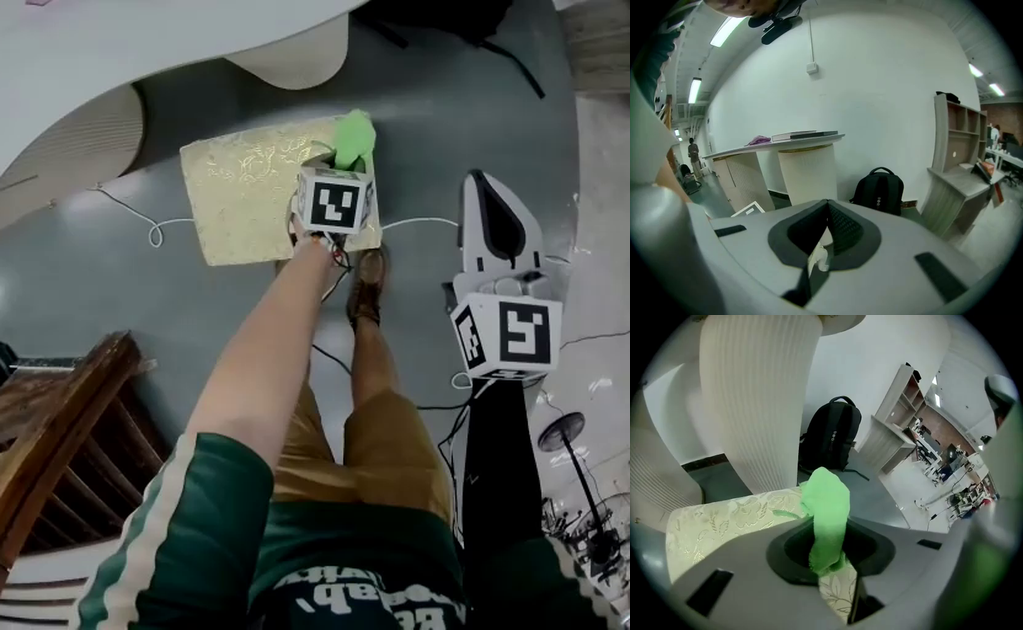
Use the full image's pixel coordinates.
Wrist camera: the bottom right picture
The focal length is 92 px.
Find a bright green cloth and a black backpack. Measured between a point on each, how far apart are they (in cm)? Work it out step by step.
Bright green cloth: at (826, 499), depth ≈ 9.9 cm
Black backpack: at (829, 435), depth ≈ 50.1 cm
Offset across the image ≈ 23.6 cm
Depth offset = 50.1 − 9.9 = 40.2 cm
Distance = √(offset across the image² + depth offset²) = √(23.6² + 40.2²) = 46.6 cm
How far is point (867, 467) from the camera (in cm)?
91.8
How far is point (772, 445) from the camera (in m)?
0.24
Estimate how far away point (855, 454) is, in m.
1.01
